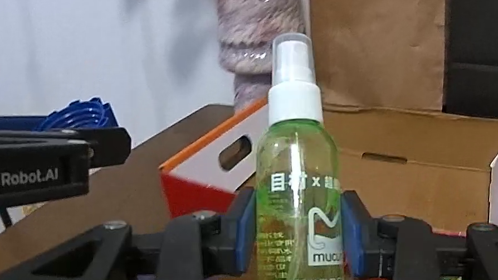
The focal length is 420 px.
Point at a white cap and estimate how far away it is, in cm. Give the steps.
Location: (293, 96)
Edges: (272, 79), (314, 77)
Size in the image = √((314 − 272)² + (79 − 77)²) = 42 px
Actual size ≈ 1.6 cm
Distance = focal length × actual size / size in the image = 420 × 1.6 / 42 = 16.0 cm
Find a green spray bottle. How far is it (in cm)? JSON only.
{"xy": [296, 157], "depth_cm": 13.7}
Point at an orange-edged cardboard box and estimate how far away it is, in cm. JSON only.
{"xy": [451, 172], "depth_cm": 48.2}
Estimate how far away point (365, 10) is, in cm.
56.4
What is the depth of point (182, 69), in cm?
82.1
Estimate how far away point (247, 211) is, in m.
0.116
